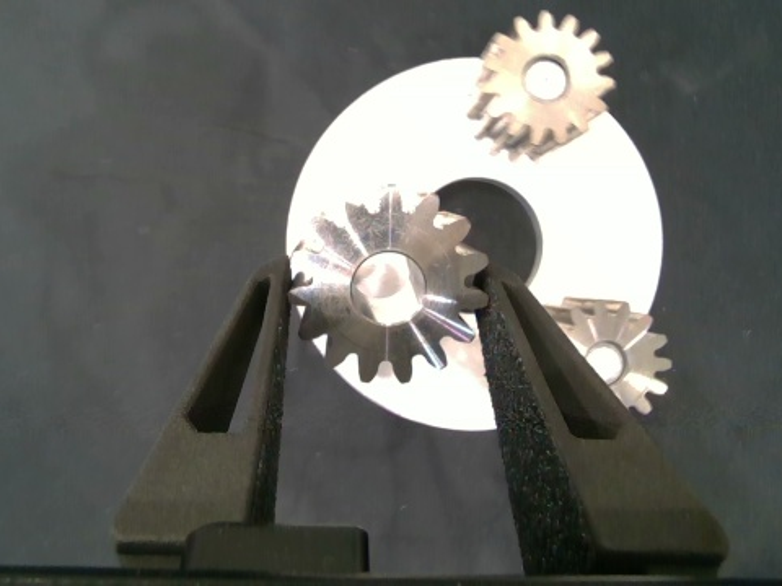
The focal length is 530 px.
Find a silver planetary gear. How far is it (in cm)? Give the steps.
Location: (544, 87)
Edge pixels: (509, 36), (570, 138)
Apparent size = √((570 - 509)² + (138 - 36)²) = 119 px
True size ≈ 4.0 cm
Distance = focal length · true size / apparent size = 530 · 4.0 / 119 = 17.8 cm
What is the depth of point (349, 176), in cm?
20.1
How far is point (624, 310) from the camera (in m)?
0.17
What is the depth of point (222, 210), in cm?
20.4
